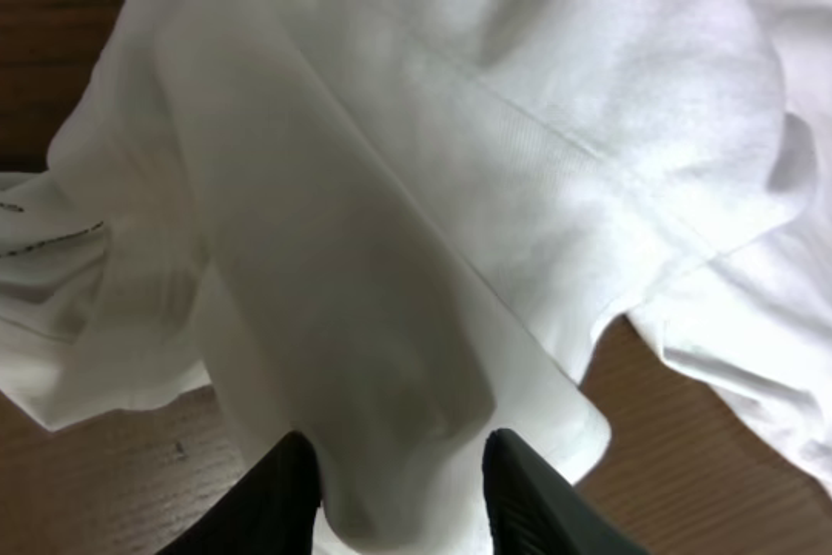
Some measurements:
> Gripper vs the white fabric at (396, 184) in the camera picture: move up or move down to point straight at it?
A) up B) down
A) up
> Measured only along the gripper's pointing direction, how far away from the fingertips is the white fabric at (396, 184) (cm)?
1.4 centimeters
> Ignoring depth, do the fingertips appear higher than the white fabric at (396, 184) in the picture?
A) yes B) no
B) no
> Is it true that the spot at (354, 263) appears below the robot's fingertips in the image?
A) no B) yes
A) no
